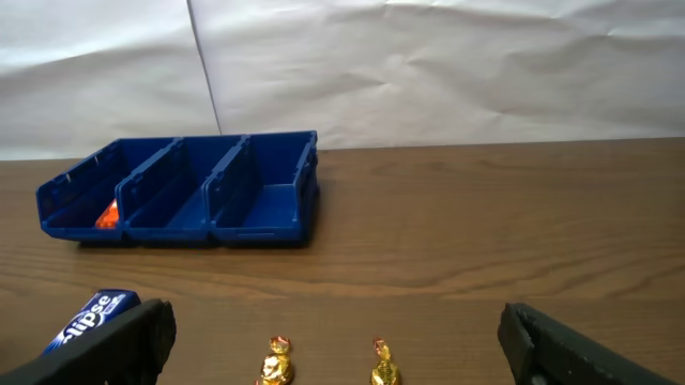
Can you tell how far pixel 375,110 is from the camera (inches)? Around 22.2 in.
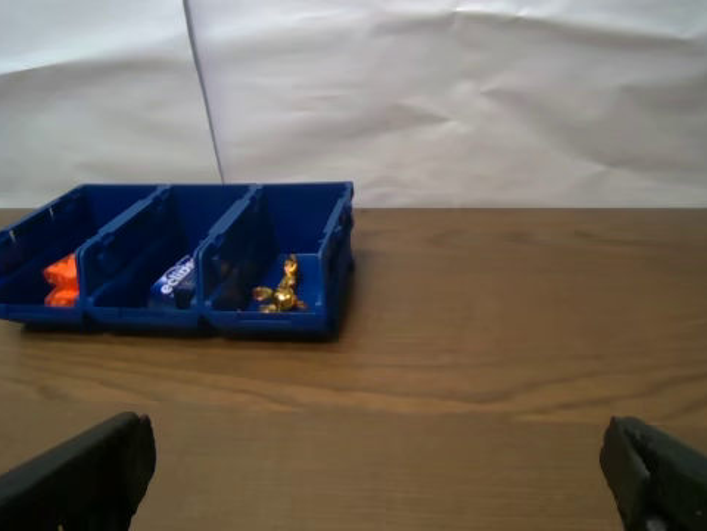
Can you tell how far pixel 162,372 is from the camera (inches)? Around 14.6 in.
